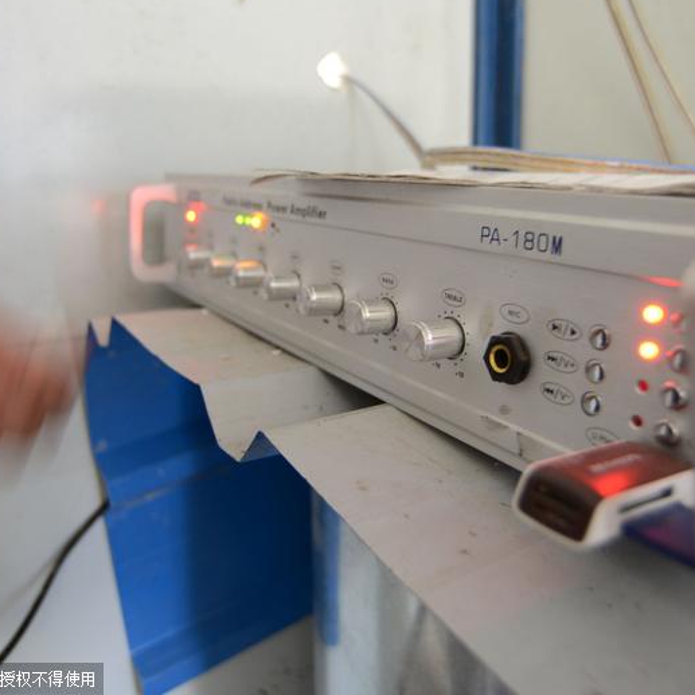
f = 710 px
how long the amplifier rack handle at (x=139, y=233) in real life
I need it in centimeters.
7.7 cm
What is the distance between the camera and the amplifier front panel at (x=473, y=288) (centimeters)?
30.8 cm
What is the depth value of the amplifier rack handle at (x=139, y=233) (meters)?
0.560 m
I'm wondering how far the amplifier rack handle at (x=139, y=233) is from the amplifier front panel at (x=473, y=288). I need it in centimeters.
34.4 cm
